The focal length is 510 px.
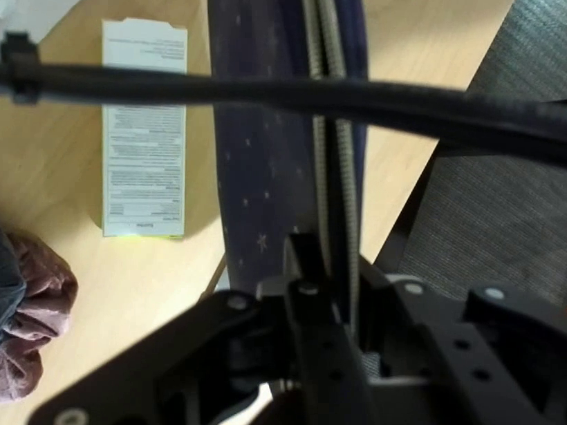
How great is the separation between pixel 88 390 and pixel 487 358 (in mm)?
74

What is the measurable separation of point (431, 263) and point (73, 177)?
49.22 inches

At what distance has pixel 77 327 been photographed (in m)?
0.339

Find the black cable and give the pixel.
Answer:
(202, 90)

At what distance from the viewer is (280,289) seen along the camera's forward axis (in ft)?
0.424

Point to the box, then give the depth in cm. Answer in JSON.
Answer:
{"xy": [144, 165], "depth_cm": 31.3}

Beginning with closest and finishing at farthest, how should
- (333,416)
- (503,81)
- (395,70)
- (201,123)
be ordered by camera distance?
(333,416) → (201,123) → (395,70) → (503,81)

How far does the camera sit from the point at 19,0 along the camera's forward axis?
0.303m

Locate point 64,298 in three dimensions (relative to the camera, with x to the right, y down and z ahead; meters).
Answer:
(-0.144, 0.056, 0.320)

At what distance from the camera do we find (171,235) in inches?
12.80

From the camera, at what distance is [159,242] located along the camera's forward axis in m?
0.354

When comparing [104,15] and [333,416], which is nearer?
[333,416]

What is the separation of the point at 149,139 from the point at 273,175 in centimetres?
16.4

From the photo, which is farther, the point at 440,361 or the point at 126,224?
the point at 126,224

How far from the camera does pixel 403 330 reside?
0.400 ft

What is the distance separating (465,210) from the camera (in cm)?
146.4

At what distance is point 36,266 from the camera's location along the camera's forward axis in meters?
0.310

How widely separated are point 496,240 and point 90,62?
140.7 centimetres

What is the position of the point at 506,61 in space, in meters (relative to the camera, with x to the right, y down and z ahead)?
(0.595, -0.406, 1.444)

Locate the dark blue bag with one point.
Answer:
[264, 179]
